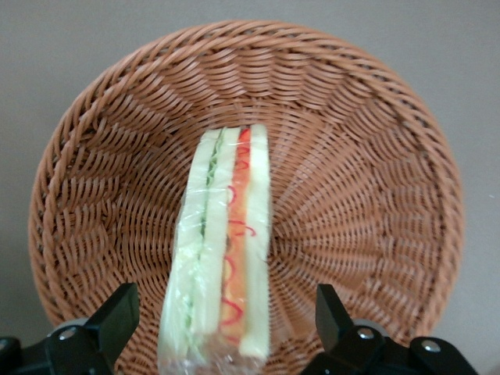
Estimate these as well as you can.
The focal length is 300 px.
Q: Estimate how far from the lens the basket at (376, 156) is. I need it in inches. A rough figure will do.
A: 9 inches
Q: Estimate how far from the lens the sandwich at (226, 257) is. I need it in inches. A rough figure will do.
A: 6 inches
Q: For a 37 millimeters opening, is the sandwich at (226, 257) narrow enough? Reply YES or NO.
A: NO
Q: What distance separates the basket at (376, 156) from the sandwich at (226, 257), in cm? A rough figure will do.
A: 14 centimeters
